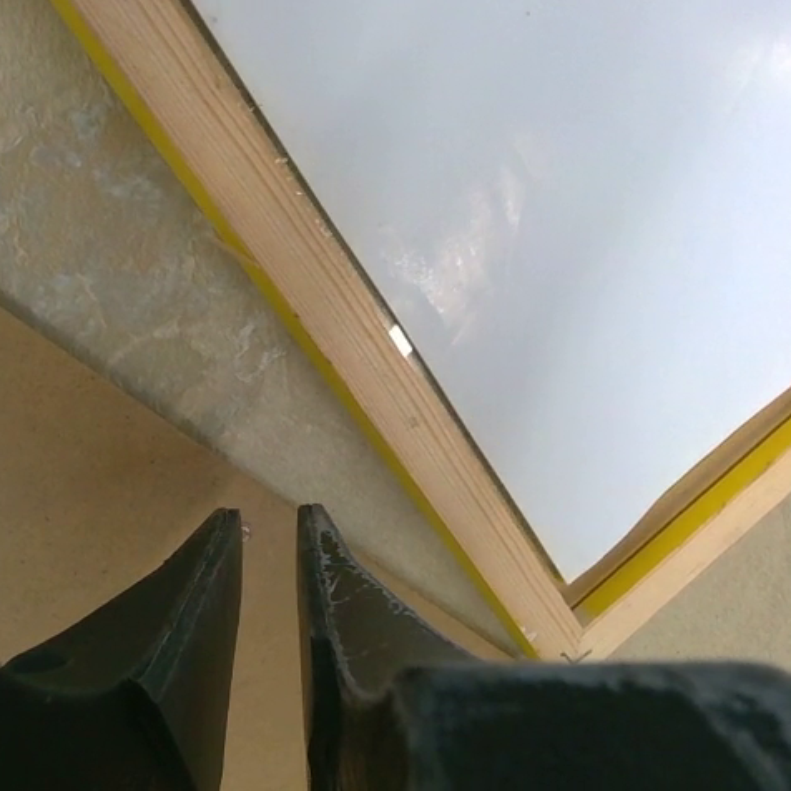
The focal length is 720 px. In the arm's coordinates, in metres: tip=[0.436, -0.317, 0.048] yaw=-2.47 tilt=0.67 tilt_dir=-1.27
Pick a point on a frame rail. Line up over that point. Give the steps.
Frame rail: at (324, 276)
Where the gripper would land: (244, 478)
Gap right in the image ≈ 0.014 m
Gap up in the image ≈ 0.049 m
Image right, in the arm's axes = (cos(yaw), sin(yaw)) = (cos(-2.47), sin(-2.47)) = (-0.783, -0.622)
Image up, in the arm's axes = (-sin(yaw), cos(yaw)) = (0.622, -0.783)
Move = gap right · image right + gap up · image up = 0.014 · (-0.783, -0.622) + 0.049 · (0.622, -0.783) = (0.020, -0.047) m
New position = tip + move = (0.436, -0.317) + (0.020, -0.047) = (0.456, -0.364) m
Distance to move = √(0.020² + (-0.047)²) = 0.051 m
Lined up before moving (within 0.02 m)? 0.051 ≥ 0.02, so no
